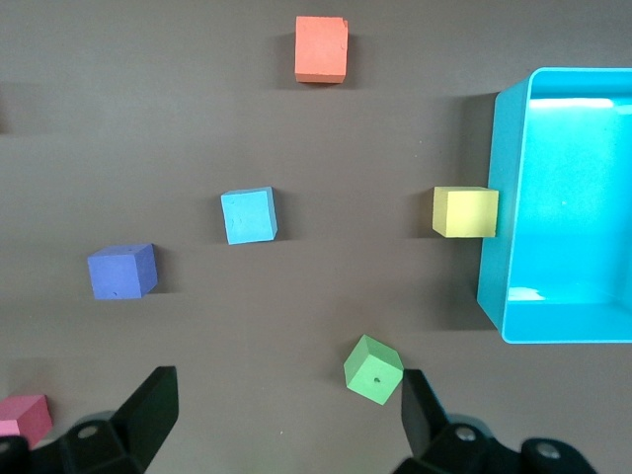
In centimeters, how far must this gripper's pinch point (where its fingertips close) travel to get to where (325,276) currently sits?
39.2

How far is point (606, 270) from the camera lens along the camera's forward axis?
55.1 cm

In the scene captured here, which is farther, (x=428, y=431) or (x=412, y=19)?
(x=412, y=19)

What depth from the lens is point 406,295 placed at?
1.845ft

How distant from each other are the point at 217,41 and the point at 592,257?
1.958 feet

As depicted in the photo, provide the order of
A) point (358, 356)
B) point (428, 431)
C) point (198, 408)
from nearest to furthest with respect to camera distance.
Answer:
point (428, 431) < point (358, 356) < point (198, 408)

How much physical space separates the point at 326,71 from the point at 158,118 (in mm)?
233

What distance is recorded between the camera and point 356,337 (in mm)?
577

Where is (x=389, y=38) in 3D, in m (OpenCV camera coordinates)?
(0.091, -0.256, 0.484)

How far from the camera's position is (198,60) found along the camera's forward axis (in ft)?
1.603

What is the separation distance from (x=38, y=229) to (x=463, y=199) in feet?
1.908

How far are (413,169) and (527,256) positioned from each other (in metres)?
0.212

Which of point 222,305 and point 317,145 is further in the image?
point 222,305

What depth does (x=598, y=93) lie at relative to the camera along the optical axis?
19.07 inches

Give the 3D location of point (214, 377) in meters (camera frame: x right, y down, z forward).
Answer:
(-0.160, 0.215, 0.589)

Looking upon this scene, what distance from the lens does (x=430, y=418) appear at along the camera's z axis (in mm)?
114

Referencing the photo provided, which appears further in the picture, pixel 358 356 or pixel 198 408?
pixel 198 408

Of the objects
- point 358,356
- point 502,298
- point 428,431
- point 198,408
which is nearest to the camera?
point 428,431

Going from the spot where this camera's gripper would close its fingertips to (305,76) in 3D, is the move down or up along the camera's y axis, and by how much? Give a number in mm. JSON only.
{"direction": "up", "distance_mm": 256}

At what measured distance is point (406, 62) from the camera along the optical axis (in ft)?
1.611

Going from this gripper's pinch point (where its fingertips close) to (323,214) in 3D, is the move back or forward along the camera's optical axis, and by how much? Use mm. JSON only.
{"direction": "forward", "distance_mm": 371}

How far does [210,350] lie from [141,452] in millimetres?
482

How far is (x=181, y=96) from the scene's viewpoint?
0.498m

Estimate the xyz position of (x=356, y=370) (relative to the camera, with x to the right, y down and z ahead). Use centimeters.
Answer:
(5.3, 18.3, 52.9)

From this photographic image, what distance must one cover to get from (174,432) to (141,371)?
11.6 cm

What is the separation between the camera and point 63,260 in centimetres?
54.6

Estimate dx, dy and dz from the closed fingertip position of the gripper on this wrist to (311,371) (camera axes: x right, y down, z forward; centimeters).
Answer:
(0.0, 14.6, 42.5)
